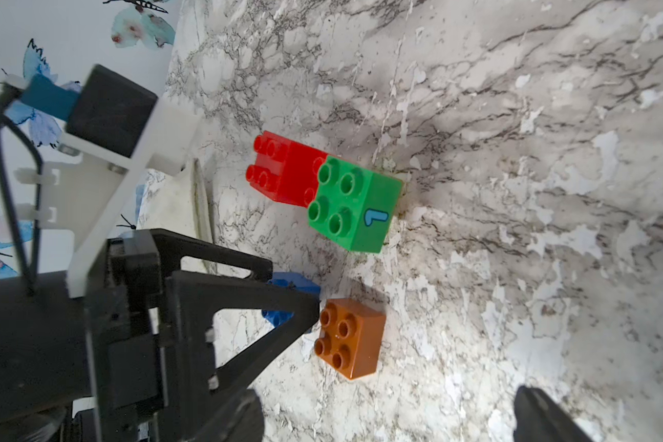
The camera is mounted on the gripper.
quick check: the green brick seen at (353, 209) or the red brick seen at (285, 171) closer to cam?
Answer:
the green brick
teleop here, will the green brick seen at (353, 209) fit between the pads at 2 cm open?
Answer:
nope
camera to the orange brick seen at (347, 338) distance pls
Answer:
roughly 7.1 in
